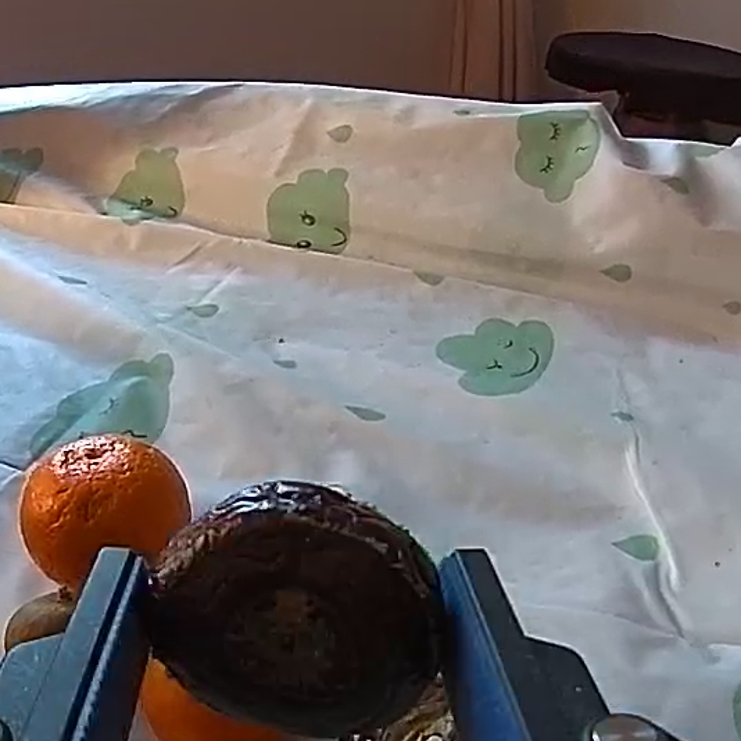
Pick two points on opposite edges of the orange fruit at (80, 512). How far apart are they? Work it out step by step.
Physical size ~ 4.4 cm
Endpoints: (23, 540), (176, 468)
Size in the image = sqrt((176 - 23)**2 + (540 - 468)**2) = 169 px
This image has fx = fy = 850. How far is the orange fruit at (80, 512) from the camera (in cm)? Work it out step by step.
Depth = focal length * physical size / size in the image = 850 * 4.4 / 169 = 22.1 cm
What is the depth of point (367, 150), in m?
0.41
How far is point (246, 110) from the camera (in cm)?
44.8
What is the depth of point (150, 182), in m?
0.44
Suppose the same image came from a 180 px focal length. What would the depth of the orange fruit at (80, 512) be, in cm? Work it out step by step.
Depth = focal length * physical size / size in the image = 180 * 4.4 / 169 = 4.7 cm
